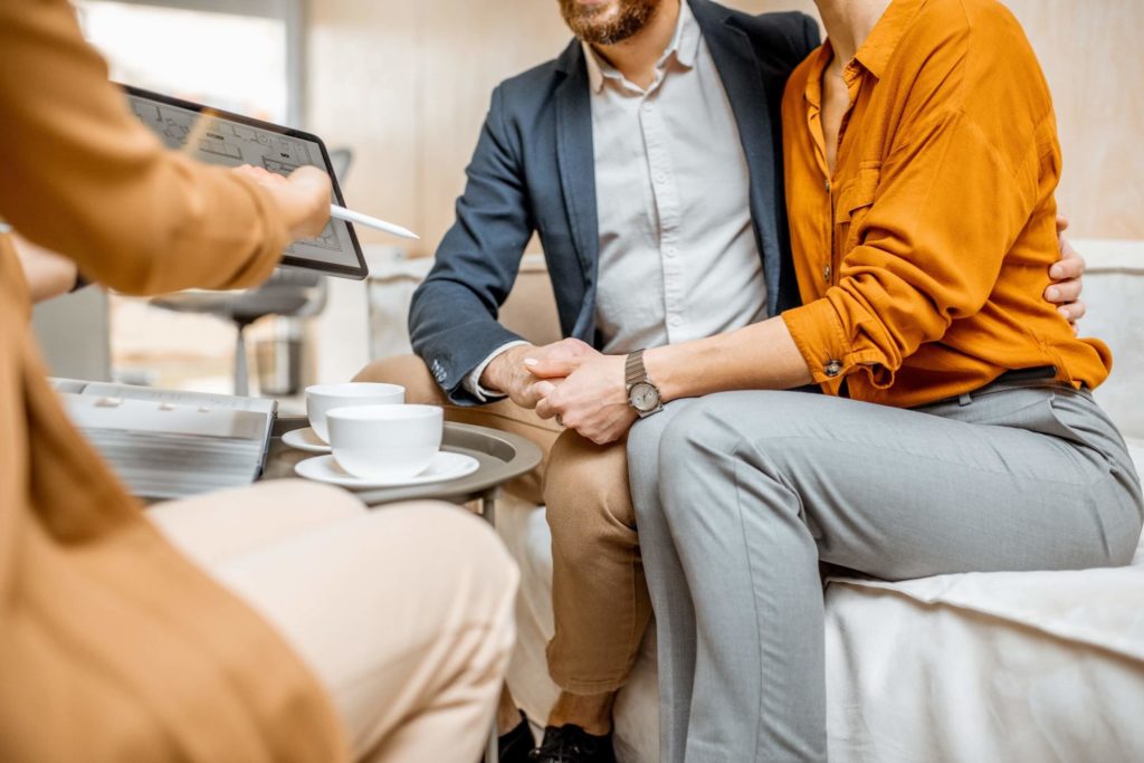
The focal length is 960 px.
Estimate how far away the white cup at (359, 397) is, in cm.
100.0
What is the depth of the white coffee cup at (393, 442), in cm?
84.0
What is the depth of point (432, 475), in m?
0.891
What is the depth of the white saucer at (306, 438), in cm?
104.4
